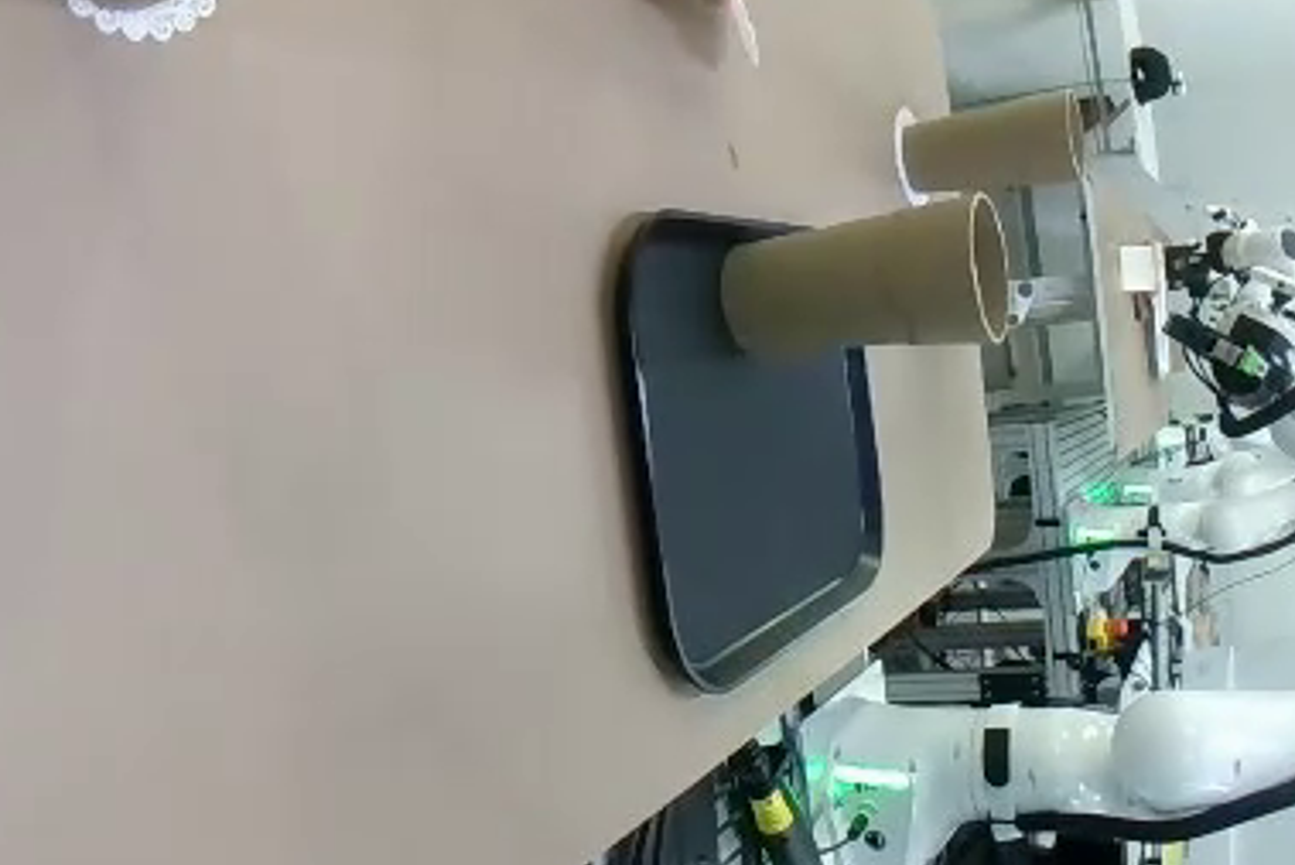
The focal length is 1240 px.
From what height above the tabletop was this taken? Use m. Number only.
0.318
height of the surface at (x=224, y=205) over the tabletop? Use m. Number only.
0.000
